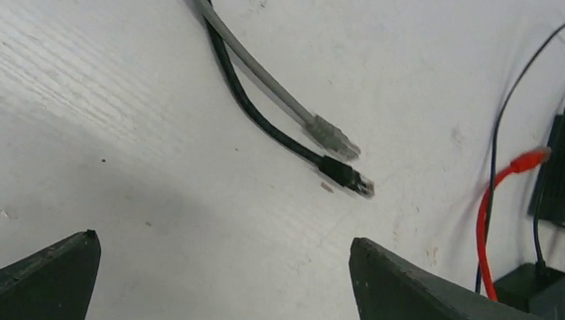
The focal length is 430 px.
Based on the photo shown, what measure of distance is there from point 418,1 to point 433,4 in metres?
0.015

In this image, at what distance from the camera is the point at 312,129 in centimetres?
28.2

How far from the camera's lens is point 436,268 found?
36.4 centimetres

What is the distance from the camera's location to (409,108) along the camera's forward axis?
333 millimetres

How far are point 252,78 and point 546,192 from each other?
0.302 metres

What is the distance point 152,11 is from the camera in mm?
231

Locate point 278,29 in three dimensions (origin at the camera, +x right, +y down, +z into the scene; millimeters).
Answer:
(-3, -80, 272)

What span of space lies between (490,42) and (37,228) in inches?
14.12

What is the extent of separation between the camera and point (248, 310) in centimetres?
27.6

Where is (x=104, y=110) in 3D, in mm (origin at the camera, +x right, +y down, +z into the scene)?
(-94, -26, 222)

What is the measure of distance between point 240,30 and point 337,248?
0.162m

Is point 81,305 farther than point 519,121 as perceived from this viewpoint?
No

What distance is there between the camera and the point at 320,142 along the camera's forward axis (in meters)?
0.291

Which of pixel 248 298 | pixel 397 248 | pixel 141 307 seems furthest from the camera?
pixel 397 248

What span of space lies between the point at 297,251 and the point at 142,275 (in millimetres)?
106

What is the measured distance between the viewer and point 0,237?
19.9cm

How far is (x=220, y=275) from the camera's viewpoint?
264mm

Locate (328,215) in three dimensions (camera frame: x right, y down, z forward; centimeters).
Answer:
(3.1, 3.9, 30.2)

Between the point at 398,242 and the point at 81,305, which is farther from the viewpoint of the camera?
the point at 398,242

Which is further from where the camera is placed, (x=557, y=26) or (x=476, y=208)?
(x=557, y=26)

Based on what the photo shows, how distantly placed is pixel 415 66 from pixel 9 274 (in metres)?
0.303

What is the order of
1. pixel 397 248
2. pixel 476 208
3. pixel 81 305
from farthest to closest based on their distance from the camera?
pixel 476 208 > pixel 397 248 > pixel 81 305

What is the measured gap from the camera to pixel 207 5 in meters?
0.238
